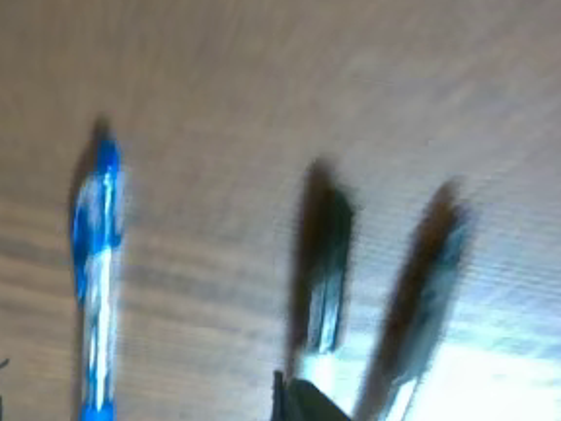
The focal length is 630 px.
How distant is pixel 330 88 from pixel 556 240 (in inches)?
3.29

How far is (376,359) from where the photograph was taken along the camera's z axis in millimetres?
219

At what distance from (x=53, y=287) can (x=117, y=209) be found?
0.116 ft

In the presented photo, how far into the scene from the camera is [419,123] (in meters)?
0.198

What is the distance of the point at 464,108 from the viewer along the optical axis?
198mm

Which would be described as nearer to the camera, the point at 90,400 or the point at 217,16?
the point at 217,16

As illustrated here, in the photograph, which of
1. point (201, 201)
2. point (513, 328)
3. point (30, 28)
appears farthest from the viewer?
point (513, 328)

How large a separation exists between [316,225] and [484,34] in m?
0.072

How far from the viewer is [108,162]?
0.190 metres

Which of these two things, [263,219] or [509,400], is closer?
[263,219]

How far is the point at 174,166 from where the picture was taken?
193mm

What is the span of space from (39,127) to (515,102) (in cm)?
14.1

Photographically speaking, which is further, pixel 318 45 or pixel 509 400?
pixel 509 400

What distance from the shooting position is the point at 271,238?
20.4cm

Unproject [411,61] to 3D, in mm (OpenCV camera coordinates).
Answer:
(37, -43, 192)

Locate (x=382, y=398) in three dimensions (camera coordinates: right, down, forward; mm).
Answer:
(32, 62, 224)

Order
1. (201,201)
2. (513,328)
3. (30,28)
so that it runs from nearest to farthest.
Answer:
(30,28)
(201,201)
(513,328)

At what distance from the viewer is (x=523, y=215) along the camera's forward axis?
0.210 m

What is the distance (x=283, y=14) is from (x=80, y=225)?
3.51 inches

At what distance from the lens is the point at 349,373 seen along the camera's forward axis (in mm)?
220

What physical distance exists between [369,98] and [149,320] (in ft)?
0.324

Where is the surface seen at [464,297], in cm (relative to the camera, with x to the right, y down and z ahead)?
(5.6, 2.7, 21.6)

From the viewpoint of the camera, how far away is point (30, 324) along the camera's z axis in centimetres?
20.4
